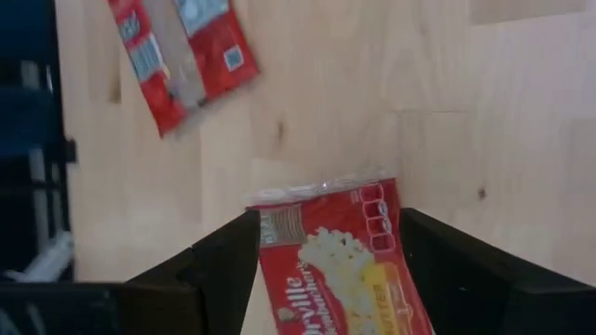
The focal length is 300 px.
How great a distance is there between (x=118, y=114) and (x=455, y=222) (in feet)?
0.95

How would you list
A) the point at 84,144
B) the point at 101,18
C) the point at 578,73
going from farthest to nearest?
the point at 84,144, the point at 101,18, the point at 578,73

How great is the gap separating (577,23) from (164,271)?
8.06 inches

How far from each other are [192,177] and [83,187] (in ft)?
0.49

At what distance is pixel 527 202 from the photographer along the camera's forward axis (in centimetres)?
15.9

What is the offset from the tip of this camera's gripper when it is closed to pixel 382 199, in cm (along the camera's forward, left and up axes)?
(7.1, -3.9, 0.1)

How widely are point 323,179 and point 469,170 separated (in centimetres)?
8.7

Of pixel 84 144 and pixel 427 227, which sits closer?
pixel 427 227

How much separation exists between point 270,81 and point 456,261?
17.4cm

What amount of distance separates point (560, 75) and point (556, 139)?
0.03 meters

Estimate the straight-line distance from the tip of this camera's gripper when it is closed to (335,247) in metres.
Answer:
0.09

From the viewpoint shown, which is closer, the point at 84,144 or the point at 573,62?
the point at 573,62

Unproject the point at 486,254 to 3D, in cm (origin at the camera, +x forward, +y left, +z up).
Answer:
(7.0, -4.4, -2.0)

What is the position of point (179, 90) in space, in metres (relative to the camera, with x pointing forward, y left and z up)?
(0.230, 0.092, 0.060)

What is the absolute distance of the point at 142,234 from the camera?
281 mm

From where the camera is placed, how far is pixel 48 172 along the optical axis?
32.3 centimetres

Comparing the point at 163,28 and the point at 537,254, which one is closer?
the point at 537,254

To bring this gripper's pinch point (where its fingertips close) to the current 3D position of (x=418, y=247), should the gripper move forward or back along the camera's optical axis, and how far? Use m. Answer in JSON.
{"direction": "back", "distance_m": 0.018}

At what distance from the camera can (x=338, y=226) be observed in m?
0.19

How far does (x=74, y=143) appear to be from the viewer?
309 mm

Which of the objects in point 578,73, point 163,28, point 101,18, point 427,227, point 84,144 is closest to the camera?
point 427,227

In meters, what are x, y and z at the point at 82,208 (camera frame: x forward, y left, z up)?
(0.314, 0.228, -0.041)

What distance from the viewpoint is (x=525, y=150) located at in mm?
158

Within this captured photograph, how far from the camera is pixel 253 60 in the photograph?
0.21 meters

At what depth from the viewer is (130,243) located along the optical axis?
288 millimetres

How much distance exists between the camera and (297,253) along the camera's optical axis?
204 mm

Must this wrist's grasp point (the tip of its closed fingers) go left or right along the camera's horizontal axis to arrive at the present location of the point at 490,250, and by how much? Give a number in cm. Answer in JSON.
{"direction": "right", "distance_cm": 3.5}
